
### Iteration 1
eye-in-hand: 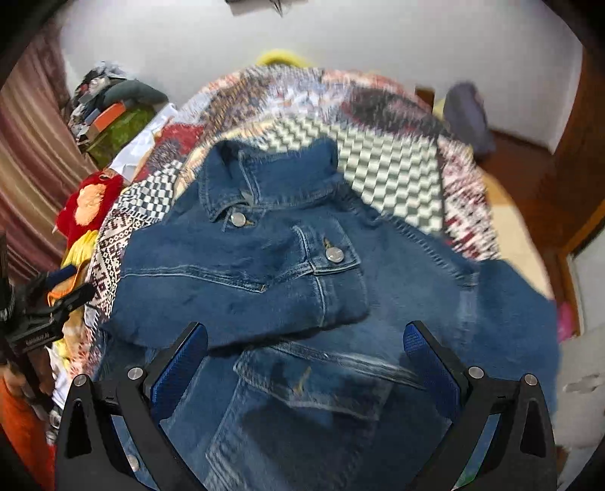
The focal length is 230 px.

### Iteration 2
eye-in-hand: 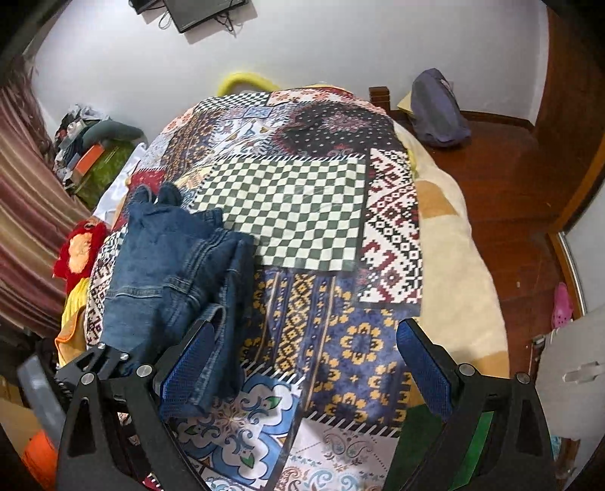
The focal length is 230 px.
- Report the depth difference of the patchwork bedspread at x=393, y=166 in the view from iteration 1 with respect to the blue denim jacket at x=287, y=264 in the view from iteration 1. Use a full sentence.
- The depth offset of the patchwork bedspread at x=393, y=166 in the view from iteration 1 relative to the blue denim jacket at x=287, y=264 in the view from iteration 1 is 6.1 cm.
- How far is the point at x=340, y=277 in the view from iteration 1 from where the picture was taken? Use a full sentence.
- The point at x=340, y=277 in the view from iteration 1 appears at a camera distance of 21.3 cm.
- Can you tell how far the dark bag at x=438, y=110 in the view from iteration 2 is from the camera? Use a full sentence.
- The estimated depth of the dark bag at x=438, y=110 in the view from iteration 2 from the camera is 94.9 cm.
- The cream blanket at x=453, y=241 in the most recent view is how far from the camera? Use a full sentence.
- Relative to the camera, the cream blanket at x=453, y=241 in the most recent view sits at a depth of 23.0 cm.
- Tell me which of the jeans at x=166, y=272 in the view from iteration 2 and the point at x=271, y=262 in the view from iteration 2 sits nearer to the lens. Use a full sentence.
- Of the jeans at x=166, y=272 in the view from iteration 2 and the point at x=271, y=262 in the view from iteration 2, the lower depth value goes to the jeans at x=166, y=272 in the view from iteration 2.
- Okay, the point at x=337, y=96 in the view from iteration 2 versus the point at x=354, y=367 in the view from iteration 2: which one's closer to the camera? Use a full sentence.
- Looking at the point at x=337, y=96 in the view from iteration 2 and the point at x=354, y=367 in the view from iteration 2, the camera sits closer to the point at x=354, y=367 in the view from iteration 2.
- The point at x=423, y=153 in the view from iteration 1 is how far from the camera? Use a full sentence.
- The range from the camera to the point at x=423, y=153 in the view from iteration 1 is 30.3 cm.
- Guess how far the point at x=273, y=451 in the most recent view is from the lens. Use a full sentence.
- The depth of the point at x=273, y=451 in the most recent view is 16.4 cm.
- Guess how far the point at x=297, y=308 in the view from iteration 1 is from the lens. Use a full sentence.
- The depth at the point at x=297, y=308 in the view from iteration 1 is 20.2 cm.
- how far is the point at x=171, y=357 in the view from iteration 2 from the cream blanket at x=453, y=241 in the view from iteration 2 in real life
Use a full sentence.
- The distance from the cream blanket at x=453, y=241 in the view from iteration 2 to the point at x=171, y=357 in the view from iteration 2 is 27.9 cm.
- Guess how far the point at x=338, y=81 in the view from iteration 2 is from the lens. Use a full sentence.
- Measured from the camera, the point at x=338, y=81 in the view from iteration 2 is 110.1 cm away.
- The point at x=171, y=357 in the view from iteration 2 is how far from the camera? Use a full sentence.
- The point at x=171, y=357 in the view from iteration 2 lies at roughly 7.4 cm from the camera.
